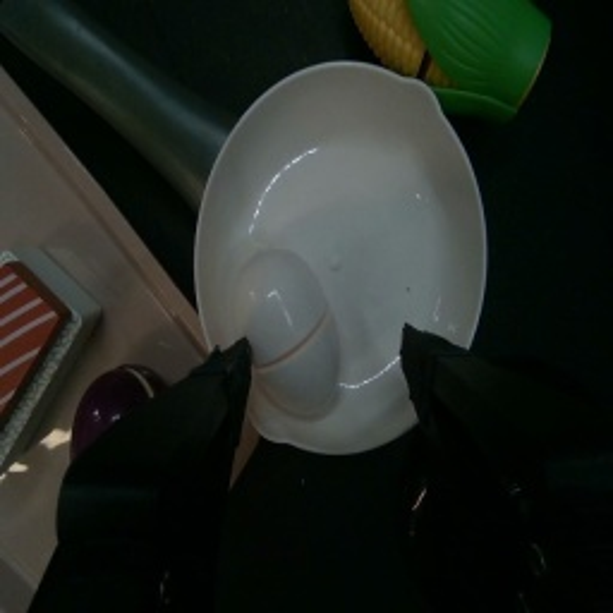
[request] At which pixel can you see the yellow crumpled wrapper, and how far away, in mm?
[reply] This photo doesn't show any yellow crumpled wrapper.
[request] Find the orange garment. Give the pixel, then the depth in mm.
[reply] I can't find the orange garment in this picture.
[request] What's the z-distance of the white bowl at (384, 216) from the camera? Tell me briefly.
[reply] 175 mm or so.
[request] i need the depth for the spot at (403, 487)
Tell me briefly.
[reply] That's 208 mm.
